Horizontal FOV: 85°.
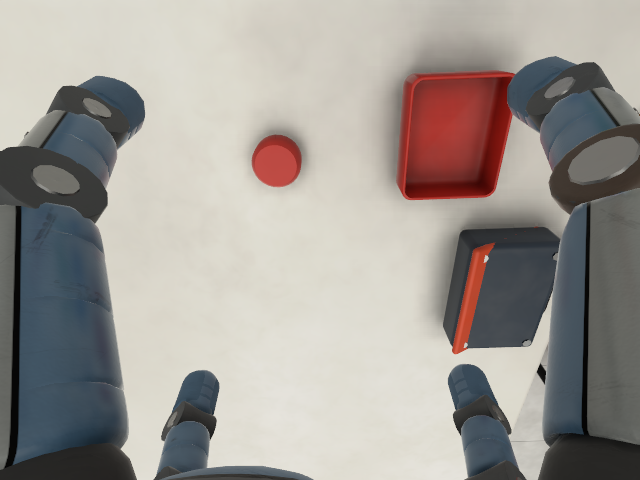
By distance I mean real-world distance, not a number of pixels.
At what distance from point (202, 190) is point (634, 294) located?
1.207 feet

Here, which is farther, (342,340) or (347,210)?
(342,340)

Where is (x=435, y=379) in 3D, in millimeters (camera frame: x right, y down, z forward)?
(172, 208, 525)

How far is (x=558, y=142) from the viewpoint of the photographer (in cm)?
9.0

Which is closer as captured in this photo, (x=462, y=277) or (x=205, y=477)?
(x=205, y=477)

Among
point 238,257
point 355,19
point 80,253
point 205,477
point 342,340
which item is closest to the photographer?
point 205,477

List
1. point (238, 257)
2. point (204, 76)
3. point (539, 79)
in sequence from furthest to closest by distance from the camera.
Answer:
point (238, 257) > point (204, 76) > point (539, 79)

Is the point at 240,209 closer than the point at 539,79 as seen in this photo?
No

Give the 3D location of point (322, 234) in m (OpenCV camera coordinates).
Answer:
(0.003, -0.006, 0.400)

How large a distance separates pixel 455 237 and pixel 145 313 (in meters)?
0.398

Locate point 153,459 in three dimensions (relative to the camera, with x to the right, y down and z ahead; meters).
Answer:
(-0.297, 0.391, 0.627)

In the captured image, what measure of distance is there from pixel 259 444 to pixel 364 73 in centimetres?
59.7

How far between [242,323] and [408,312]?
219 mm

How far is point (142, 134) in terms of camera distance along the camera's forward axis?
34.3 cm

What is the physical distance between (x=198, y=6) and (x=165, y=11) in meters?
0.028

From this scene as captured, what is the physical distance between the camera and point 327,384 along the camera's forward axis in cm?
52.9

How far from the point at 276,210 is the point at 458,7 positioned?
247 millimetres

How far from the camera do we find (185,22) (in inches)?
11.70

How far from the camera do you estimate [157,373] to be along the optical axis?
51.5 cm

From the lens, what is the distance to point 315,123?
33.9 centimetres

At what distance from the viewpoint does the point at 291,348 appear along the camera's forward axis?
491 millimetres

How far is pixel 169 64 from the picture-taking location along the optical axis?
31.3 cm

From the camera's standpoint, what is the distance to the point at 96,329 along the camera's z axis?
0.199 ft
